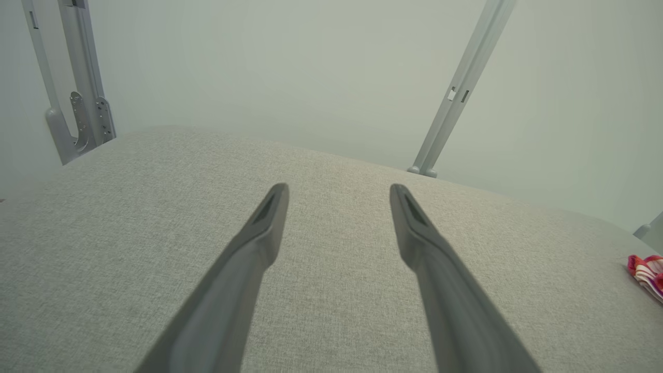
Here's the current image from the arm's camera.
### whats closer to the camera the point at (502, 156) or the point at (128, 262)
The point at (128, 262) is closer to the camera.

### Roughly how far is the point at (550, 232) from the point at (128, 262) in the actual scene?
~0.573 m

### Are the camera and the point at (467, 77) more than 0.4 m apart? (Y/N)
Y

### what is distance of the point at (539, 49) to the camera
About 0.636 m from the camera.

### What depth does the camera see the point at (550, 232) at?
I'd say 0.406 m.

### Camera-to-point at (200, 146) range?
Close to 0.396 m.

